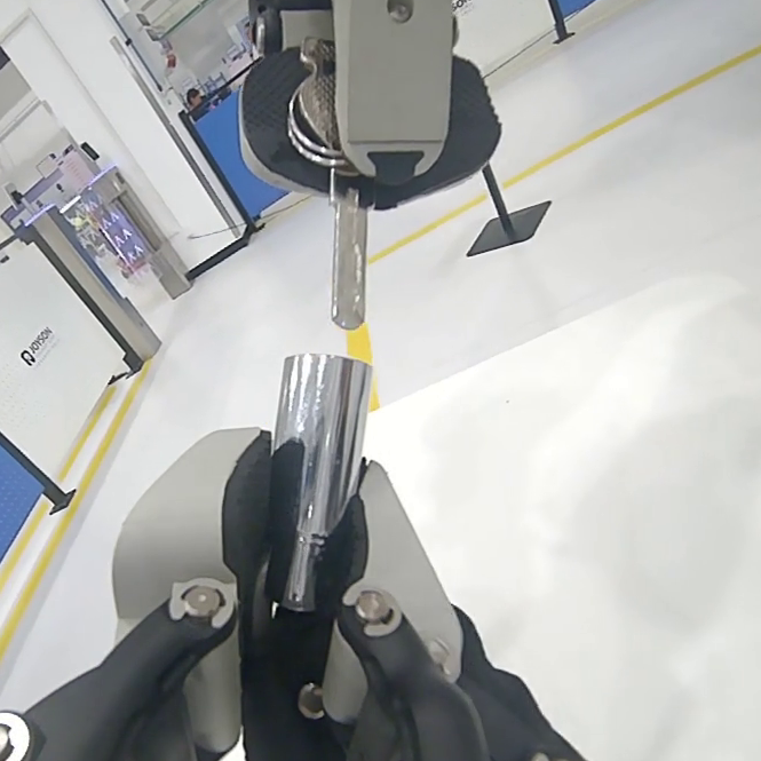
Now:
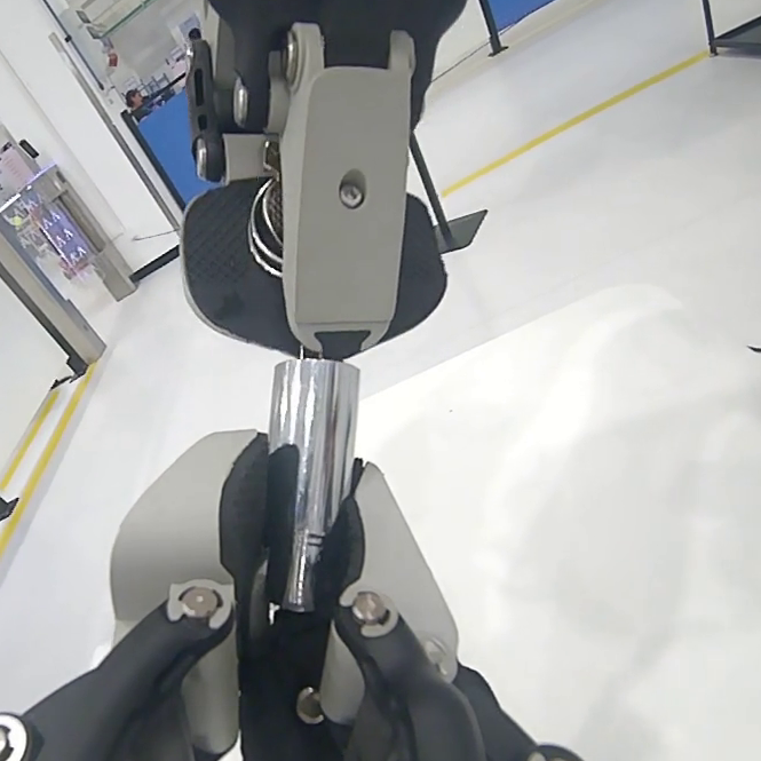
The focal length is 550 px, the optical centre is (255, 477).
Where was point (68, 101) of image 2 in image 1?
[127, 103]
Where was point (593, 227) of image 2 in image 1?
[663, 217]
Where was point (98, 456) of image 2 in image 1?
[152, 450]
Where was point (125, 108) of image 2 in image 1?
[183, 108]
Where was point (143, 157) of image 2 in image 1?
[199, 156]
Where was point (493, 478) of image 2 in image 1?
[551, 469]
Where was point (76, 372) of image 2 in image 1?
[132, 368]
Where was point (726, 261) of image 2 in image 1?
out of view
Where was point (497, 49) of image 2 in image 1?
[562, 36]
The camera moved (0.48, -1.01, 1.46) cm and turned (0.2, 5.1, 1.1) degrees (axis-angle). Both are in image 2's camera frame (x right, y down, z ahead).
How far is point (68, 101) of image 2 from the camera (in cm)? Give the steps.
Match in image 1: (127, 103)
Lens distortion: too large to triangulate
Estimated depth ≈ 420.8 cm
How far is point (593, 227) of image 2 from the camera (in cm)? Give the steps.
Match in image 1: (663, 217)
Lens distortion: too large to triangulate
Estimated depth ≈ 180.8 cm
